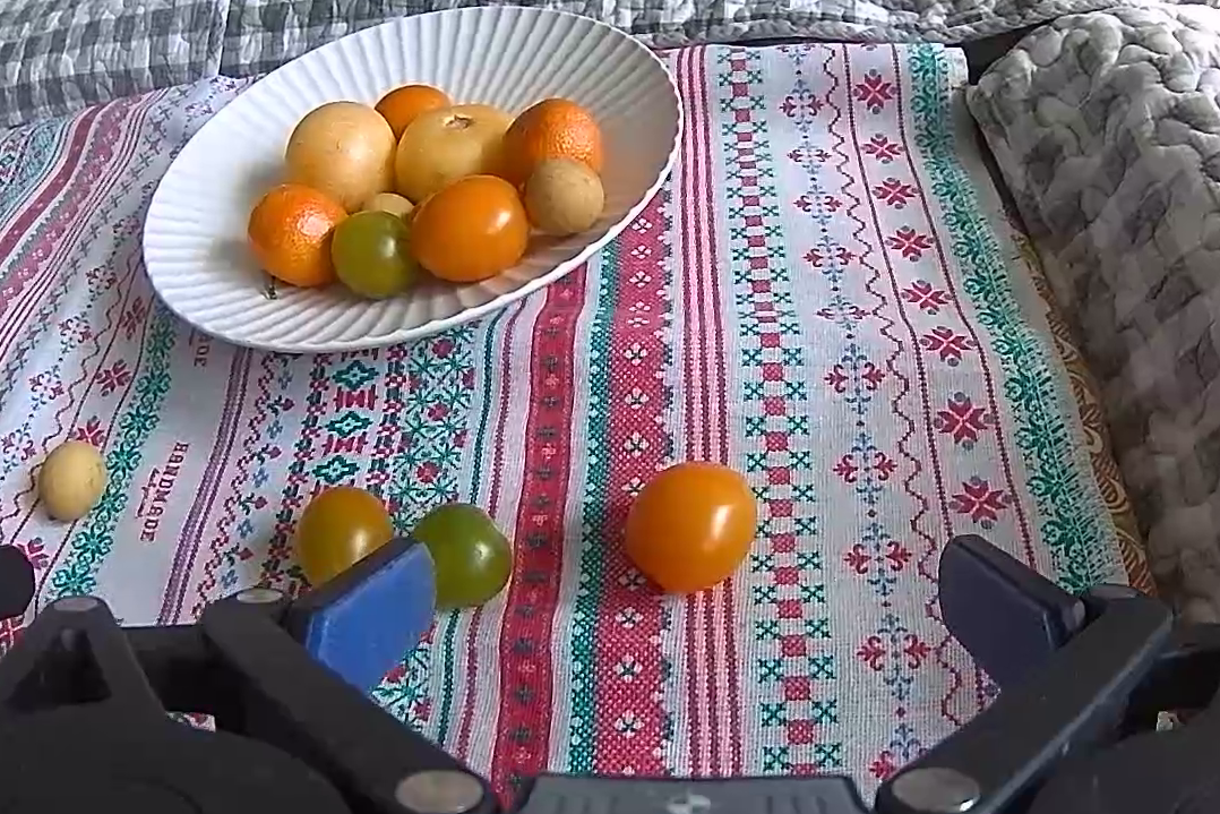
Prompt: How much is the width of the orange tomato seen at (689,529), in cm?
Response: 3.1 centimeters.

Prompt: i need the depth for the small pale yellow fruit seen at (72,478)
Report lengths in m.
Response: 0.228 meters.

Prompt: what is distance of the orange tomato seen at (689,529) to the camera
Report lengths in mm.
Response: 205 millimeters.

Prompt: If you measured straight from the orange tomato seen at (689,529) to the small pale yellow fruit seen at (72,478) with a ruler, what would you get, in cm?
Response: 21.0 centimeters.

